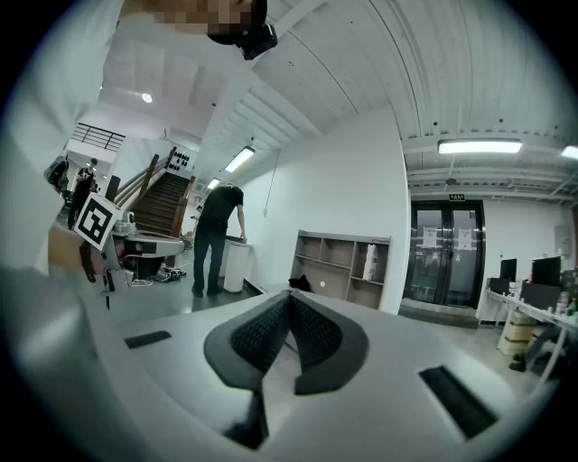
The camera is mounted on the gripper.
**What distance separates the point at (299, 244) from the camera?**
146.2 cm

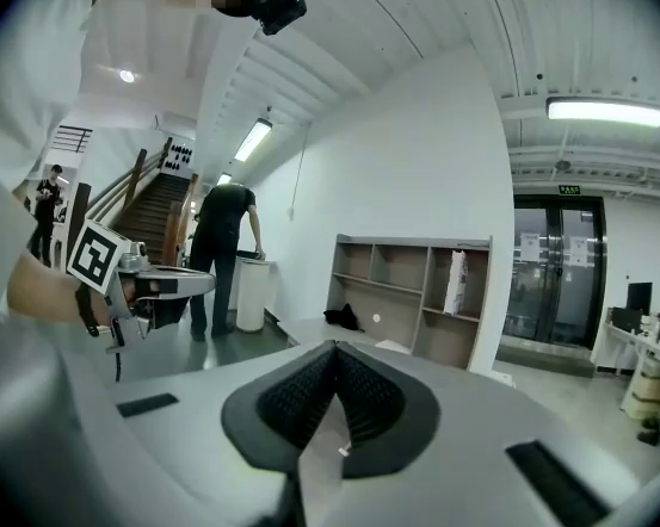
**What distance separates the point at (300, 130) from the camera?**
222.9 cm

